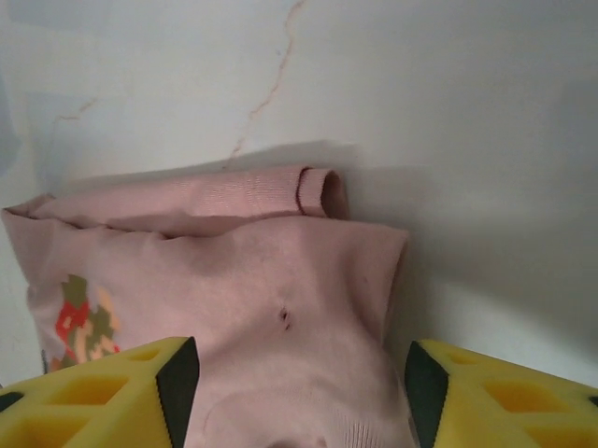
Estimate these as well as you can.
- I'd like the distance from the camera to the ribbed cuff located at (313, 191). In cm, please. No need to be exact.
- 12 cm
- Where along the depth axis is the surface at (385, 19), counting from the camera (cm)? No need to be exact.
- 11 cm
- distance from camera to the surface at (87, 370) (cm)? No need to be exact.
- 7 cm
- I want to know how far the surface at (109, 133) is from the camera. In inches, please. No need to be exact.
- 8 in
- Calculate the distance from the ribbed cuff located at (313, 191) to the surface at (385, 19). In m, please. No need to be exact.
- 0.06 m
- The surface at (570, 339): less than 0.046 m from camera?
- no
